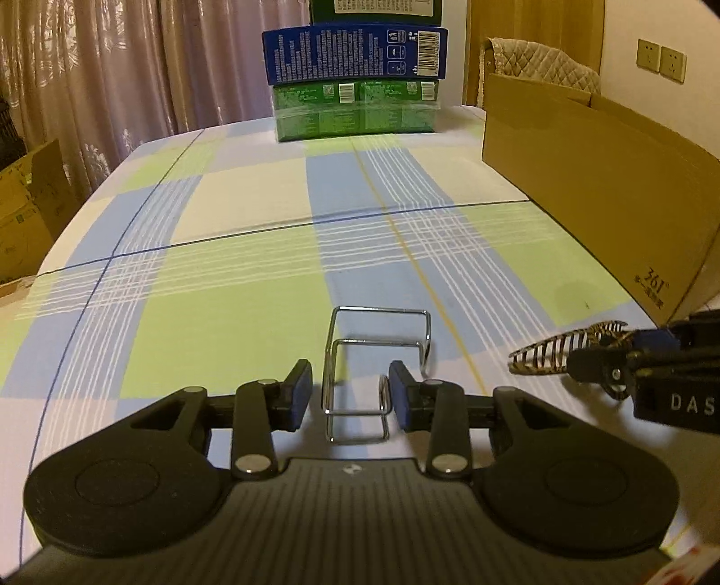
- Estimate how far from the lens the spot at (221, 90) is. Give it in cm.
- Its depth is about 119.4 centimeters.
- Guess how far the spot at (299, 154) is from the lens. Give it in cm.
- It's roughly 45.4 centimeters from the lens.
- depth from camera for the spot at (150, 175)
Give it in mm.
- Looks like 441 millimeters.
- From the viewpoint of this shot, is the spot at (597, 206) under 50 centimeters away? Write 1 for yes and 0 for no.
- 1
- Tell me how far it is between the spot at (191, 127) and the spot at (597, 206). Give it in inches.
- I'd say 58.3 inches.
